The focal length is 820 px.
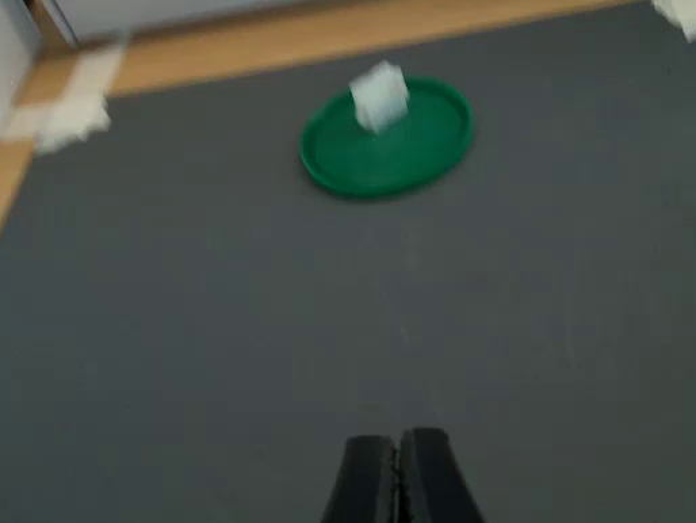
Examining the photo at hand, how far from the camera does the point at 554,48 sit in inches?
18.87

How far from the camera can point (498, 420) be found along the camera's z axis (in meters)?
0.32

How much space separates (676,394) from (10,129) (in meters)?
0.46

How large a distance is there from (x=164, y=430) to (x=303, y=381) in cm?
6.4

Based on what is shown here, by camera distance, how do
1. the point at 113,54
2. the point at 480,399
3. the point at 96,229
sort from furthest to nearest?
the point at 113,54, the point at 96,229, the point at 480,399

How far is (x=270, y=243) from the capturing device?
1.392 ft

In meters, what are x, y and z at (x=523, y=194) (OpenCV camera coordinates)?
(0.086, -0.033, 0.403)

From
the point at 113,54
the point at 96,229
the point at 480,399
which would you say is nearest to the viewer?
the point at 480,399

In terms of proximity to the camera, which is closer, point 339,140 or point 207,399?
point 207,399

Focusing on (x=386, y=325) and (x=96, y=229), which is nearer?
(x=386, y=325)

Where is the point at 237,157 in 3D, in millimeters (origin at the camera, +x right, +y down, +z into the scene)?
(-65, -61, 486)

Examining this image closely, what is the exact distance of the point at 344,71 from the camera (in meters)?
0.52

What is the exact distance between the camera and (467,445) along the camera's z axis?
31.4 centimetres

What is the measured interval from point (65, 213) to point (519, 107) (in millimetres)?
269

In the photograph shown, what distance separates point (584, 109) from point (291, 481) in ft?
0.82

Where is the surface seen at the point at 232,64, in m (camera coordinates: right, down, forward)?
(-0.078, -0.132, 0.557)

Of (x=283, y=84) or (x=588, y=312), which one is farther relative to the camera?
(x=283, y=84)

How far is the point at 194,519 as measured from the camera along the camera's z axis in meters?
0.32

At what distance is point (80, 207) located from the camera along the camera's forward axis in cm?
48.9

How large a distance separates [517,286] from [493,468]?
0.09 m

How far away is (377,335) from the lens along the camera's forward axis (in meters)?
0.36

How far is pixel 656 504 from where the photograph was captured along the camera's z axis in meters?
0.28

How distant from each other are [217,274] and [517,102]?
0.624 ft
